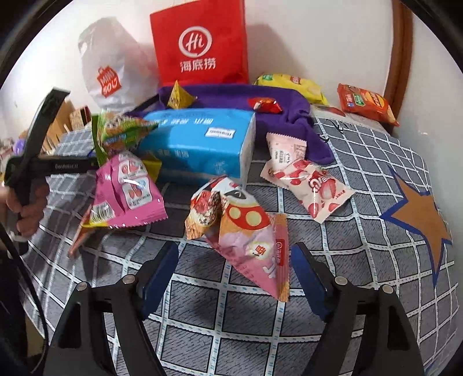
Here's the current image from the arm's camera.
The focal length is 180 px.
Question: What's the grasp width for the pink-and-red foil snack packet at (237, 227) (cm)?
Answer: 3.9 cm.

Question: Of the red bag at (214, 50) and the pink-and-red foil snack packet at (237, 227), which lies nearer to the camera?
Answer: The pink-and-red foil snack packet.

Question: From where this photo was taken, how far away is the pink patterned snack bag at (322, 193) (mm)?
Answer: 160 mm.

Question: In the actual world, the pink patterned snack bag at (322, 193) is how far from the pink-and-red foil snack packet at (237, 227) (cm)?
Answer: 10.3 cm.

